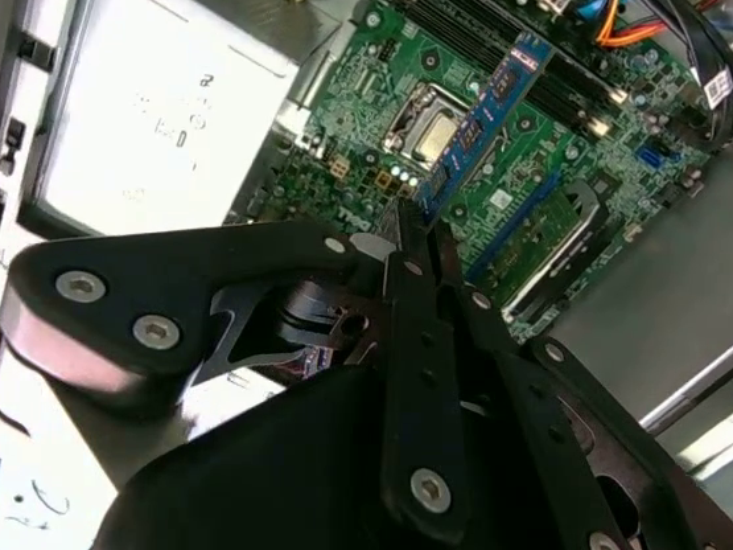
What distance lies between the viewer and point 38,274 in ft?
0.245

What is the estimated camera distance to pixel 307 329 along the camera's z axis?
112mm

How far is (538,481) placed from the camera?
0.247 ft

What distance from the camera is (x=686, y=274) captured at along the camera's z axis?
0.322m

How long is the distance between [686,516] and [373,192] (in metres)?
0.309

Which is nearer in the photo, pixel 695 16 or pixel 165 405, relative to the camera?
pixel 165 405

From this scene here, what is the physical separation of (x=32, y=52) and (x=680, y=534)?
0.242 metres

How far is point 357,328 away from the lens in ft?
0.373

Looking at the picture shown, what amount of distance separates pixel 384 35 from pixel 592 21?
120 millimetres

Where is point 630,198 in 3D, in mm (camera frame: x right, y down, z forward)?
(186, -53, 363)

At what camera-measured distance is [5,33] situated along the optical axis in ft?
0.615

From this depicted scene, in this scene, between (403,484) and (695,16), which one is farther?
(695,16)

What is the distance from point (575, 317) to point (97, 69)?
352 mm

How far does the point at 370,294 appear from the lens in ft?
0.405

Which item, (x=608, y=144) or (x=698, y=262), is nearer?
(x=698, y=262)

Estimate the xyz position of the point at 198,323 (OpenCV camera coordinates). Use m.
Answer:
(-0.026, 0.007, 0.081)

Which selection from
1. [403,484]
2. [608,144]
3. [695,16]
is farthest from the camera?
[608,144]

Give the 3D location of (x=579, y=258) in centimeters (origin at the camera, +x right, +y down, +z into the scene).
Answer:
(15.6, -1.2, 38.0)

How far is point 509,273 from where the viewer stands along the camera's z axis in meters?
0.346

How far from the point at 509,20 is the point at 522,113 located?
59 mm

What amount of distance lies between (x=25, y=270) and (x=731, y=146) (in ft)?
1.263

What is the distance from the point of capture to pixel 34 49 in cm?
19.3

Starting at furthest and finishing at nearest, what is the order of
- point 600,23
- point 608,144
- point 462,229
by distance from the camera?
point 462,229 > point 608,144 > point 600,23
